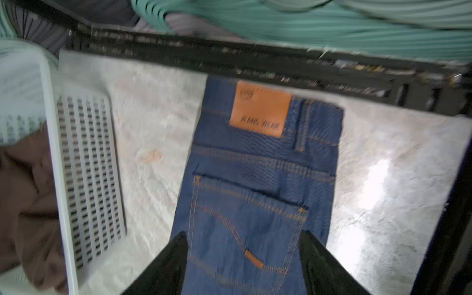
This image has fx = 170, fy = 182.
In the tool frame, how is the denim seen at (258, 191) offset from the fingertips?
Using the gripper's own axes, the move from the fingertips to the denim seen at (258, 191) is 2.7 cm to the right, 7.5 cm down and 12.8 cm forward.
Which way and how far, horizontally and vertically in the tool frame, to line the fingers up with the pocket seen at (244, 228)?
The alignment correction needed for the pocket seen at (244, 228) in the gripper's frame is 0.8 cm to the right and 12.6 cm down.
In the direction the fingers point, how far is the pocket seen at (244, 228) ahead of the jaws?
It's 10.9 cm.
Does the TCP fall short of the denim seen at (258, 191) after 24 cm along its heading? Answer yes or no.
No
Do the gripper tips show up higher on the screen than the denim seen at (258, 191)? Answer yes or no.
No.
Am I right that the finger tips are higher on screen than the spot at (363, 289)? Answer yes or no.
Yes.
